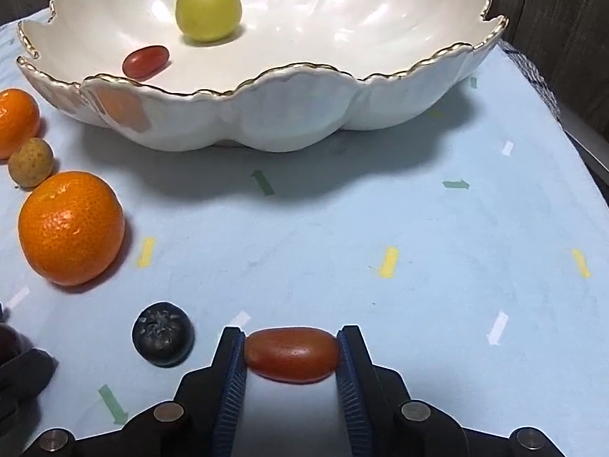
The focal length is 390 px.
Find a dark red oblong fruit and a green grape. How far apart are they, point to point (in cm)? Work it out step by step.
Dark red oblong fruit: pixel (300, 352), depth ~ 11.3 cm
Green grape: pixel (208, 7), depth ~ 22.4 cm
Offset in the image plane ~ 19.5 cm
Depth offset = 22.4 - 11.3 = 11.1 cm
Distance = sqrt(offset in the image plane**2 + depth offset**2) = sqrt(19.5**2 + 11.1**2) = 22.4 cm
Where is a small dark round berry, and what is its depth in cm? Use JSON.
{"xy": [162, 330], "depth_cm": 11.9}
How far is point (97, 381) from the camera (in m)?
0.12
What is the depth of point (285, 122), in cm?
12.9
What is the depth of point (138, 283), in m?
0.14
